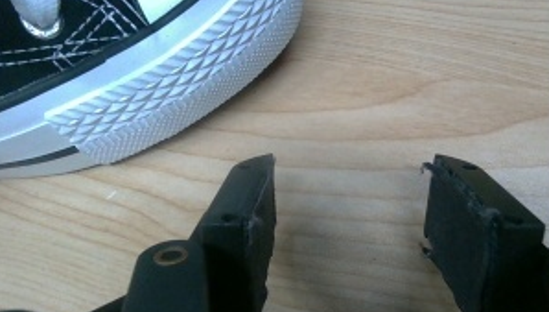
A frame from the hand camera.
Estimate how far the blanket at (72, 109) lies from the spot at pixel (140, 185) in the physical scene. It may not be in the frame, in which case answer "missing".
missing
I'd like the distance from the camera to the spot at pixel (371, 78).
5.5 in from the camera.
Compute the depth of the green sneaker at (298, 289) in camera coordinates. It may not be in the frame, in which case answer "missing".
missing
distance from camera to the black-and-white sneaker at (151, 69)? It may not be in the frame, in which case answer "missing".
Roughly 4.5 in.
